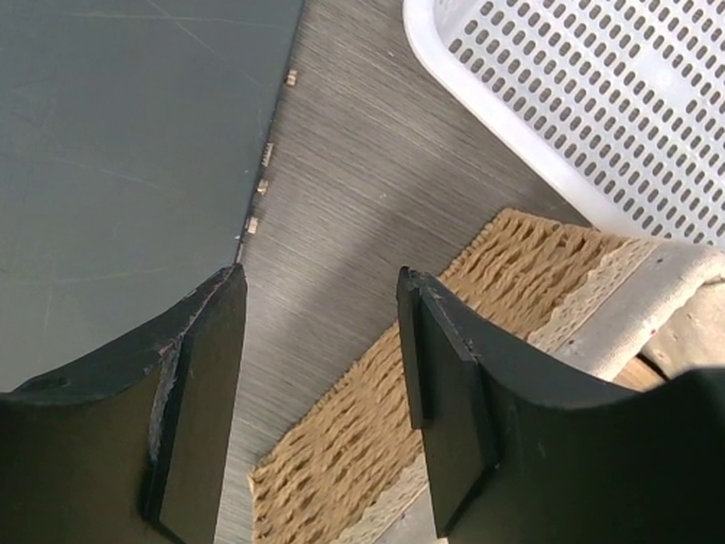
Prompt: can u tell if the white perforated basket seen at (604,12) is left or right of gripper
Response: right

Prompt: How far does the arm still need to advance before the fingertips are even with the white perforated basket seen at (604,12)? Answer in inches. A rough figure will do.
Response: 10

